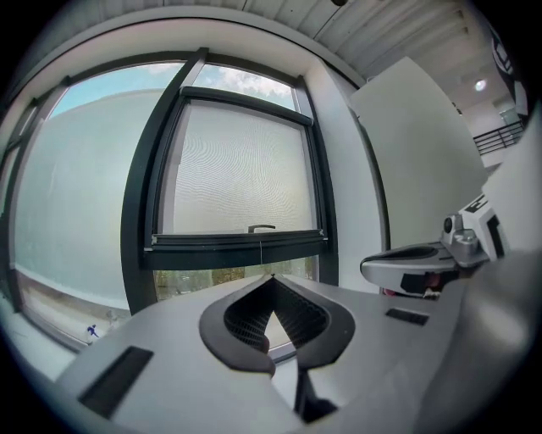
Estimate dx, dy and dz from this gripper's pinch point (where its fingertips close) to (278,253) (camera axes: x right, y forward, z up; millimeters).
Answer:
(25, 454, -122)

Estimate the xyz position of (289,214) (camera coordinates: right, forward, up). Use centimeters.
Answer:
(10.0, 69.3, 0.6)

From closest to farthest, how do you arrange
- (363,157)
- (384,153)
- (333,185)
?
(384,153) < (363,157) < (333,185)

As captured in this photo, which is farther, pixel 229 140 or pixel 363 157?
pixel 229 140

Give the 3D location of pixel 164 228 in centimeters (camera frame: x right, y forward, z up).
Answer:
(-43.4, 43.5, -5.5)

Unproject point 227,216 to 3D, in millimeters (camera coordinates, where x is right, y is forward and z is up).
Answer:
(-195, 556, -6)

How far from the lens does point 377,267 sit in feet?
0.315

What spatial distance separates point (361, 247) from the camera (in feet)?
1.749

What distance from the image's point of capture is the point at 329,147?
2.363 ft

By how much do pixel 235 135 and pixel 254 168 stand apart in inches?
8.90

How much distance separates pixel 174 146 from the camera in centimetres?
47.4

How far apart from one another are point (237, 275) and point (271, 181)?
0.498 meters

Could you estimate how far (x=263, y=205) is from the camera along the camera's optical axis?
63.7 cm

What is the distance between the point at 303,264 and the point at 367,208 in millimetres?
453

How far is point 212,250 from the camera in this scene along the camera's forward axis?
44.6 cm

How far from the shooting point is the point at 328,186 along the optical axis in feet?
2.313

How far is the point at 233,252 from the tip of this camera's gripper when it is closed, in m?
0.414

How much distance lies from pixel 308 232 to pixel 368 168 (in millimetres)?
433

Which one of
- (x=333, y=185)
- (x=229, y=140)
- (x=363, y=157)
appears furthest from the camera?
(x=333, y=185)

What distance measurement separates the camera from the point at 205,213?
518 millimetres

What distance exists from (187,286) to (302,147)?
1.043 meters

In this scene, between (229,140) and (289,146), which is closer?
(229,140)

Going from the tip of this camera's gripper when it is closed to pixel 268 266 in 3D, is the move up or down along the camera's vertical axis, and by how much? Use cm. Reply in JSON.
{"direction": "down", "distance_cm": 20.3}

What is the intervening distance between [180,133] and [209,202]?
400 millimetres

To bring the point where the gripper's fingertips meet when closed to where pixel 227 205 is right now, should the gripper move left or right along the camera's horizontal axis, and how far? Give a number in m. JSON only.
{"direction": "left", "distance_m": 0.205}

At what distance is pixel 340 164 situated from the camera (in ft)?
2.125

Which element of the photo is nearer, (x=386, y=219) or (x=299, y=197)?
(x=386, y=219)
